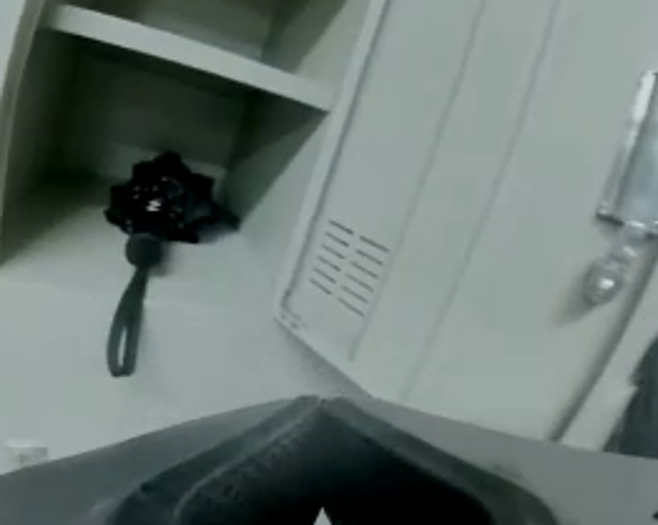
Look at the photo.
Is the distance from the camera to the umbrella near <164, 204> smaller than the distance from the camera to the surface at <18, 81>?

No.

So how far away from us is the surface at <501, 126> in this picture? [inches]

8.8

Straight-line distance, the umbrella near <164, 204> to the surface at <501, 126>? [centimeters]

33.5

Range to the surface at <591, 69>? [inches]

7.4

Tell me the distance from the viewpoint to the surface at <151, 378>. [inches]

12.8

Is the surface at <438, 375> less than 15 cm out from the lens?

No.

